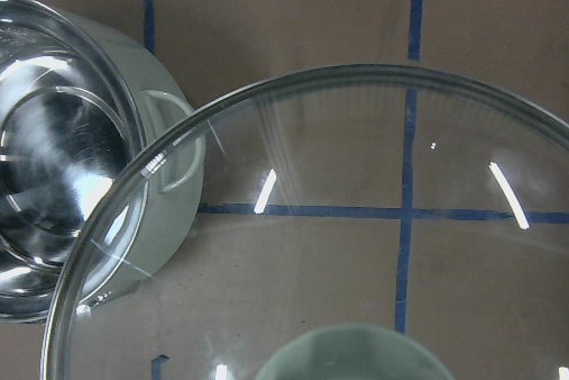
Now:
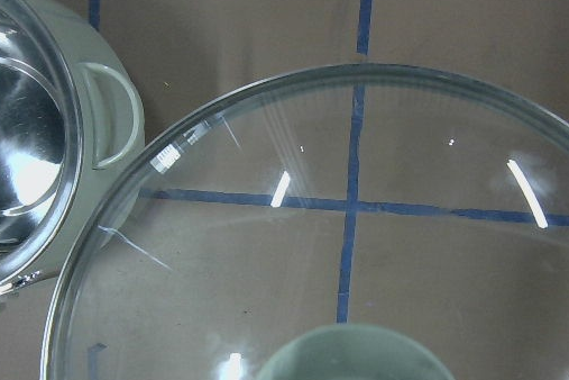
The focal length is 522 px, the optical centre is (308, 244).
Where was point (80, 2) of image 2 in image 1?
[135, 27]
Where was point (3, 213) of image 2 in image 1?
[73, 234]
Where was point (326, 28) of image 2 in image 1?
[375, 37]
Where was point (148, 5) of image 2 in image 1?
[200, 25]
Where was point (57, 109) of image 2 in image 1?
[119, 133]
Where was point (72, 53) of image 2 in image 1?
[135, 82]
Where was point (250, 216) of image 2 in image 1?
[307, 226]
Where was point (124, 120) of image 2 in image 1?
hidden
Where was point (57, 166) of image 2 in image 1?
hidden
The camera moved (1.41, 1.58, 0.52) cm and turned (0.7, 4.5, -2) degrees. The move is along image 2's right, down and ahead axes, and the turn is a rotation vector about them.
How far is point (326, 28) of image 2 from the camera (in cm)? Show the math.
In image 1: (375, 37)
Lens distortion: small
Without the rotation = (375, 37) rotated by (-0.7, -4.5, 2) degrees = (340, 48)
Shift in y = 48 - 28 = 20 px
Pixels from centre = 48 - 244 = -196 px
Depth = (focal length · move down - pixels from centre · move ahead) / shift = (522 · 1.58 - (-196) · 0.52) / 20 = (824.76 - (-101.92)) / 20 = 926.68 / 20 = 46.3 cm
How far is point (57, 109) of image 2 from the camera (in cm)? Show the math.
In image 1: (119, 133)
Lens distortion: small
Without the rotation = (119, 133) rotated by (-0.7, -4.5, 2) degrees = (76, 129)
Shift in y = 129 - 109 = 20 px
Pixels from centre = 129 - 244 = -115 px
Depth = (focal length · move down - pixels from centre · move ahead) / shift = (522 · 1.58 - (-115) · 0.52) / 20 = (824.76 - (-59.8)) / 20 = 884.56 / 20 = 44.2 cm
